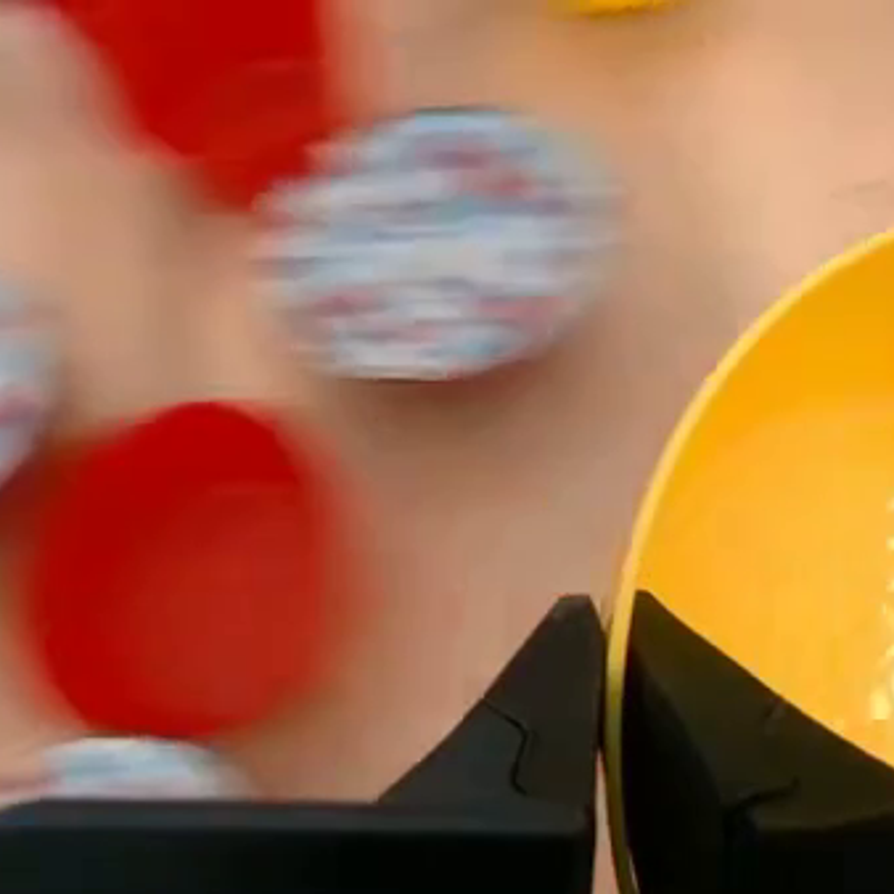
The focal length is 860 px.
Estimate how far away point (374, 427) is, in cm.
33.9
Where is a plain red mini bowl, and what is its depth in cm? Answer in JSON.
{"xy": [178, 572], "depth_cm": 32.5}
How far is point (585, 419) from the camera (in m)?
0.325
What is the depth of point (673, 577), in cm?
12.4
